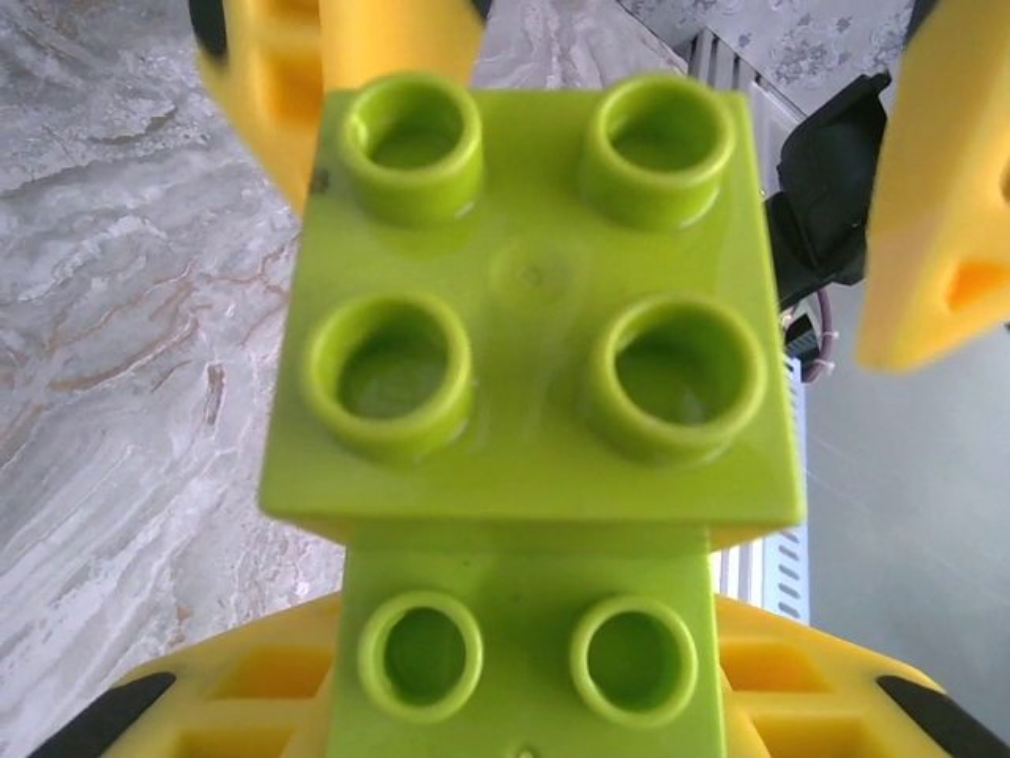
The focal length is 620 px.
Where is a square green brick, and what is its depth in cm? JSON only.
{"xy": [531, 359], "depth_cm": 3.9}
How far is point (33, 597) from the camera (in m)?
0.18
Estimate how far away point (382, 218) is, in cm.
4.3
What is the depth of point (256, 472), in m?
0.23
